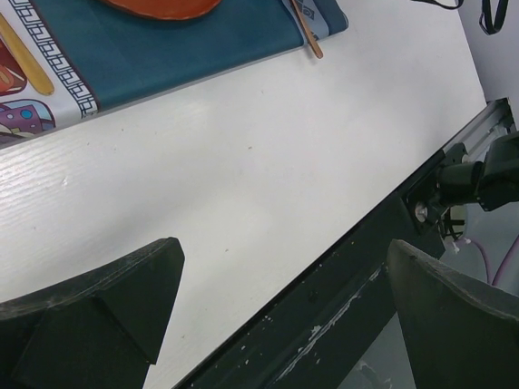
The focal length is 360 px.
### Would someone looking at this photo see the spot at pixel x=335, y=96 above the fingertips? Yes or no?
Yes.

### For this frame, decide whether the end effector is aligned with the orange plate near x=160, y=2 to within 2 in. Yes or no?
no

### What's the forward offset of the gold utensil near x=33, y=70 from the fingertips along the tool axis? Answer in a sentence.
The forward offset of the gold utensil near x=33, y=70 from the gripper's fingertips along the approach axis is 5.7 in.

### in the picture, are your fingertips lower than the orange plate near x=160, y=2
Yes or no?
Yes.

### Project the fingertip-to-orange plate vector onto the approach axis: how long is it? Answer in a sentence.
To be level with the orange plate, the gripper must still advance 9.7 in.

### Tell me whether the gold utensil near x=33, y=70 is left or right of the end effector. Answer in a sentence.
Relative to my fingers, the gold utensil near x=33, y=70 is on my left.

